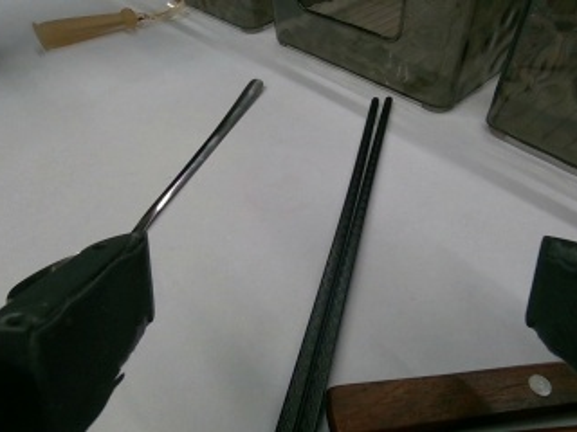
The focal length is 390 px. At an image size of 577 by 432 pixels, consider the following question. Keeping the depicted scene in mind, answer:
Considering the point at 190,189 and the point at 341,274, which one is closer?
the point at 341,274

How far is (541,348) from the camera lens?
0.410ft

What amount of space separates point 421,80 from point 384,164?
58 mm

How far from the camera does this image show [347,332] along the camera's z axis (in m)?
0.14

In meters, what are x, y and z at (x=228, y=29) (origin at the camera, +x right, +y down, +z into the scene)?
(-0.049, -0.153, 0.321)

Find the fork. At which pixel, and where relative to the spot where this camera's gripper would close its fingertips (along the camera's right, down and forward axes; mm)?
[458,396], offset (37, 46, -1)

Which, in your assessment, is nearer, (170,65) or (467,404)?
(467,404)

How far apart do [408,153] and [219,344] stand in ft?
0.42

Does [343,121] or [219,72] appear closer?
[343,121]

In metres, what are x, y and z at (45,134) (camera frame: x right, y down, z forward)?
(-0.151, -0.051, 0.246)

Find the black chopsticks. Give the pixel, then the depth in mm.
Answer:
[341,251], 160 mm

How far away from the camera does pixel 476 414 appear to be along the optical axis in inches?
4.22

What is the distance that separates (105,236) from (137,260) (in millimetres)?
119

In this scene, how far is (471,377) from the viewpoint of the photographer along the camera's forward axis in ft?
0.38

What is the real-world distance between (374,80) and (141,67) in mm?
172

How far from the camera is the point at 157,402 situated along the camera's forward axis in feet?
0.42

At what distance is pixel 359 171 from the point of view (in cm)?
19.0

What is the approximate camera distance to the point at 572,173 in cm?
17.6

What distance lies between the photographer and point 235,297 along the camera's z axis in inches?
6.00
